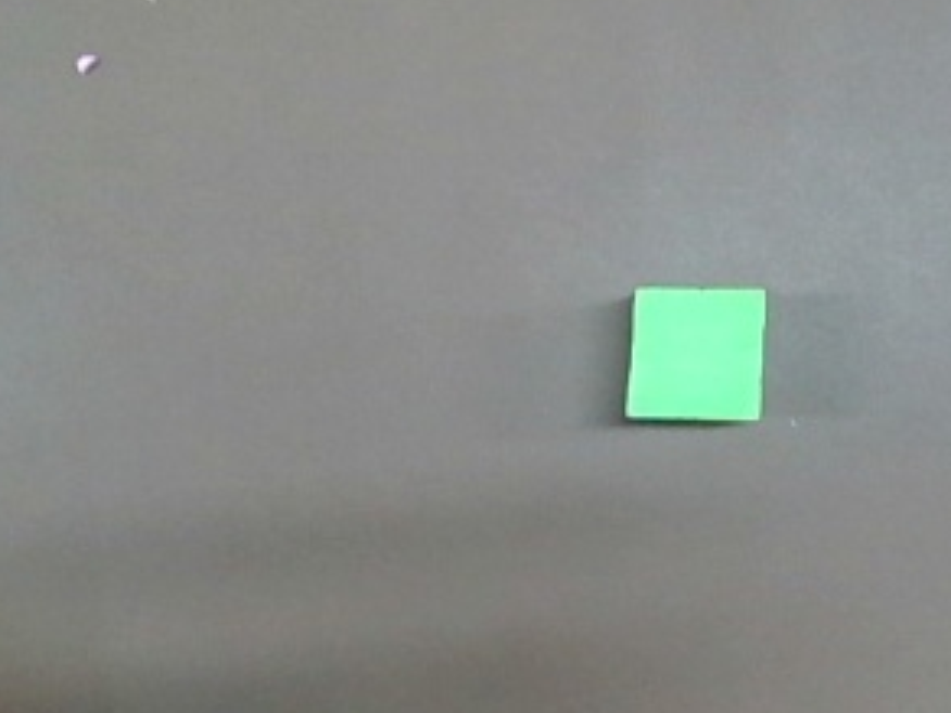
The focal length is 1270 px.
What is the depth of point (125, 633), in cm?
64.0
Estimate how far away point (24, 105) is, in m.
0.63
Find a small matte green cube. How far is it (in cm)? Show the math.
Location: (692, 333)
Edges: (695, 288), (695, 421)
Span in the image = 421 - 288 = 133 px
Actual span ≈ 5.9 cm
Distance = focal length · actual span / span in the image = 1270 · 5.9 / 133 = 56.3 cm
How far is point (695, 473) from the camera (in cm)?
62.4
